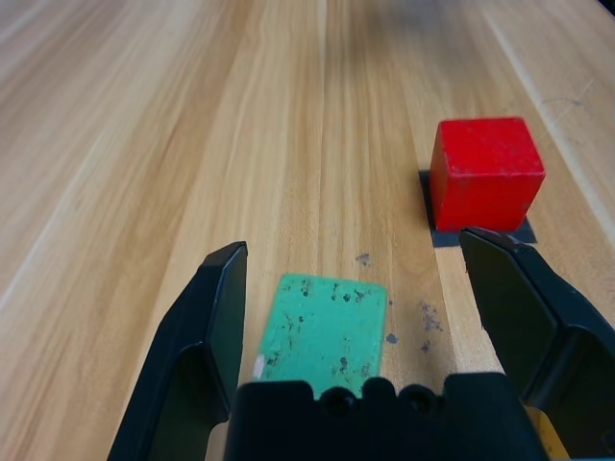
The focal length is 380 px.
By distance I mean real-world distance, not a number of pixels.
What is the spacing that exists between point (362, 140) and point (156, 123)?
15.8 centimetres

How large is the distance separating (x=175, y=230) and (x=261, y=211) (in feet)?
0.167

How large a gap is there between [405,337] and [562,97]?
0.673 feet

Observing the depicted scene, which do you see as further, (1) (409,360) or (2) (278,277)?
(2) (278,277)

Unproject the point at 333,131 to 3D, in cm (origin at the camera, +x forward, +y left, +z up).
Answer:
(25.7, -1.7, 6.9)

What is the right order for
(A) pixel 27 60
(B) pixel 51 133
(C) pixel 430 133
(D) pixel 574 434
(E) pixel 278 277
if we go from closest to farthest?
(D) pixel 574 434
(E) pixel 278 277
(C) pixel 430 133
(B) pixel 51 133
(A) pixel 27 60

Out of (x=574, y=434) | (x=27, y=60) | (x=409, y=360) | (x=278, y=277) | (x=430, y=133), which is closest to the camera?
(x=574, y=434)

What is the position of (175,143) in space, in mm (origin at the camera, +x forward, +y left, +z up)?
(269, 95, 63)

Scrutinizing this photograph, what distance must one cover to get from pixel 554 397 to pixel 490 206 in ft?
0.372

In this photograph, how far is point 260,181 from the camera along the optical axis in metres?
0.236

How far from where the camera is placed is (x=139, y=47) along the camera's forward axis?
0.371 meters

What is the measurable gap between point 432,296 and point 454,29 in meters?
0.259

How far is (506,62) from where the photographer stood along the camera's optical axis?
11.12 inches

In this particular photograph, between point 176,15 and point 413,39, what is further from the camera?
point 176,15

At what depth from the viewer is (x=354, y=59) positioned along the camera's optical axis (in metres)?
0.311

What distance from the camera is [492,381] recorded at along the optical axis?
61 millimetres

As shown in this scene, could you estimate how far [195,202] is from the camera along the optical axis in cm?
23.1

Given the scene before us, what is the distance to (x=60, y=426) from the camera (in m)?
0.154

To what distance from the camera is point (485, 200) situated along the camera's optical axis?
17.6 centimetres

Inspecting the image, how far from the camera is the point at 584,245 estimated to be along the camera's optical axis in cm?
18.2

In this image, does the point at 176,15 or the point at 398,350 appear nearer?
the point at 398,350

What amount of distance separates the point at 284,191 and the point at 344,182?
3.6 cm

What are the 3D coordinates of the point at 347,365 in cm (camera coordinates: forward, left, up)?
(12.0, -1.2, -4.2)
